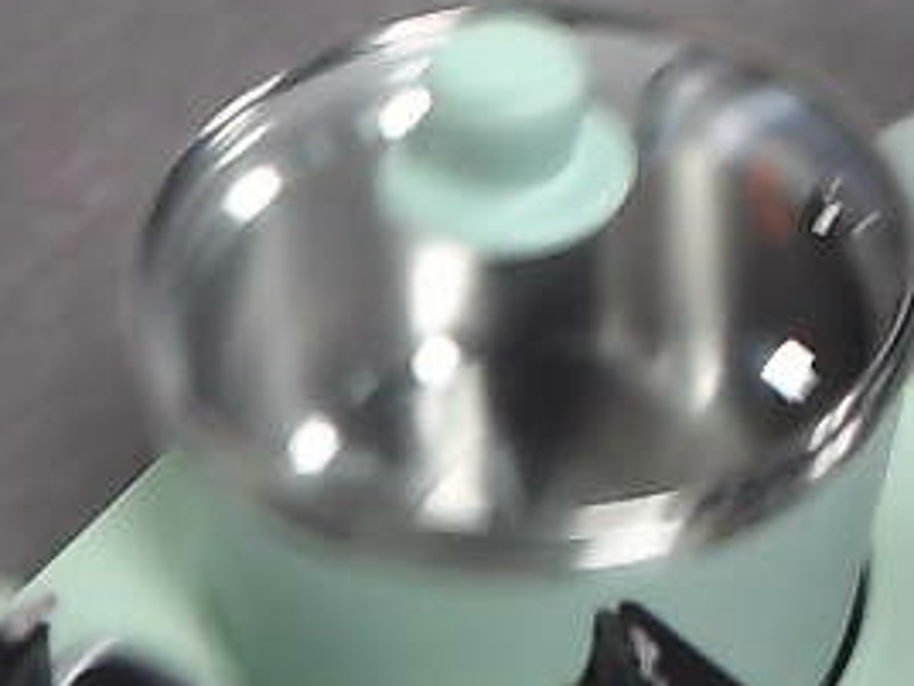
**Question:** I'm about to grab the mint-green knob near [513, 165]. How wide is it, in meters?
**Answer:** 0.041 m

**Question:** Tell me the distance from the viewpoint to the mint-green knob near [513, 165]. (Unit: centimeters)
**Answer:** 29.1 cm

